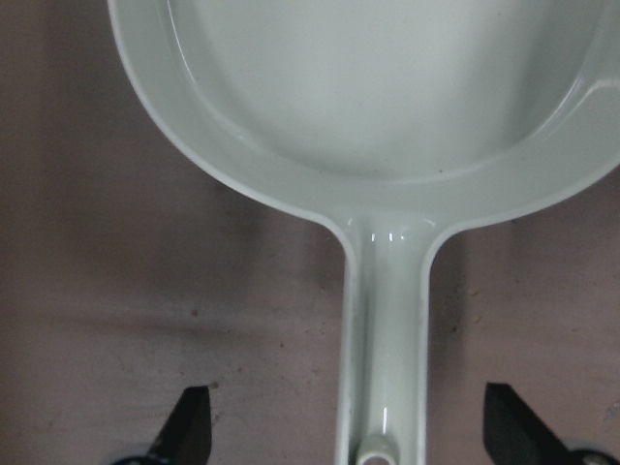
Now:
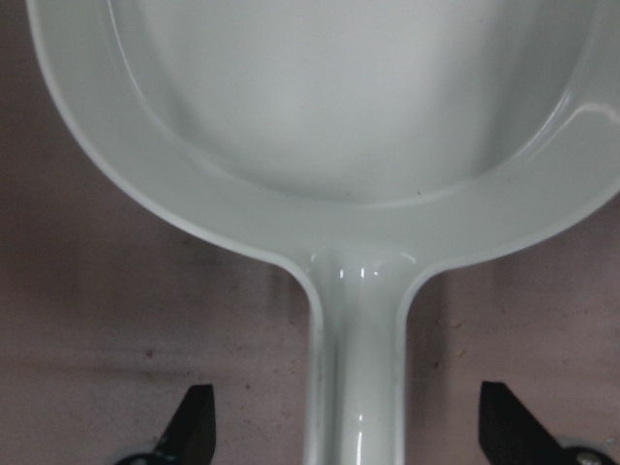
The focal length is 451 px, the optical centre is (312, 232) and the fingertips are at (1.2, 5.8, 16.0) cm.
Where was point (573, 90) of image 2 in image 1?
[585, 76]
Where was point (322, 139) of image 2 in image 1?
[353, 121]
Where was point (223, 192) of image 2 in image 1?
[264, 167]
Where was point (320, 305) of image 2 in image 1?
[355, 263]
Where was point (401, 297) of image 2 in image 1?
[423, 258]
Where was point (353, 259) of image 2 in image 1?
[382, 223]
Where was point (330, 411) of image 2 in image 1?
[360, 370]
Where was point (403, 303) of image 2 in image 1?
[425, 263]
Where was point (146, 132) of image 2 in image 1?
[198, 113]
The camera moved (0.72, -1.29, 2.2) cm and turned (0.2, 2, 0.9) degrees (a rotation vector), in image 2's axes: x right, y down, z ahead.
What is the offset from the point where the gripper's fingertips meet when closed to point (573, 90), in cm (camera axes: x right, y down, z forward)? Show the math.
In image 1: (585, 76)
Lens distortion: small
With the camera's turn undone = (585, 76) rotated by (-0.2, -2, -0.9) degrees = (561, 77)
Disparity in y = 77 - 90 = -13 px
Pixels from centre = 77 - 232 = -155 px
Depth = (focal length × move down - pixels from centre × move ahead) / disparity = (451 × (-1.29) - (-155) × 2.2) / (-13) = (-581.79 - (-341)) / (-13) = -240.79 / (-13) = 18.5 cm
Right of the camera = (x - centre x) × depth / focal length = (573 - 312) × 18.5 / 451 = 10.7 cm
Down from the camera = (y - centre y) × depth / focal length = (90 - 232) × 18.5 / 451 = -5.8 cm
Offset = (right, down, depth) - fingertips = (10.7, -5.8, 18.5) - (1.2, 5.8, 16.0) = (9.5, -11.6, 2.5) cm
If I closed now, would that point be between the fingertips? no
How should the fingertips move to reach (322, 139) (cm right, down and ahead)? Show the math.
In image 1: (353, 121)
Lens distortion: small
With the camera's turn undone = (353, 121) rotated by (-0.2, -2, -0.9) degrees = (335, 122)
Disparity in y = 122 - 139 = -17 px
Pixels from centre = 122 - 232 = -110 px
Depth = (focal length × move down - pixels from centre × move ahead) / disparity = (451 × (-1.29) - (-110) × 2.2) / (-17) = (-581.79 - (-242)) / (-17) = -339.79 / (-17) = 20.0 cm
Right of the camera = (x - centre x) × depth / focal length = (322 - 312) × 20.0 / 451 = 0.4 cm
Down from the camera = (y - centre y) × depth / focal length = (139 - 232) × 20.0 / 451 = -4.1 cm
Offset = (right, down, depth) - fingertips = (0.4, -4.1, 20.0) - (1.2, 5.8, 16.0) = (-0.8, -9.9, 4.0) cm
If I closed now, would that point be between the fingertips? no
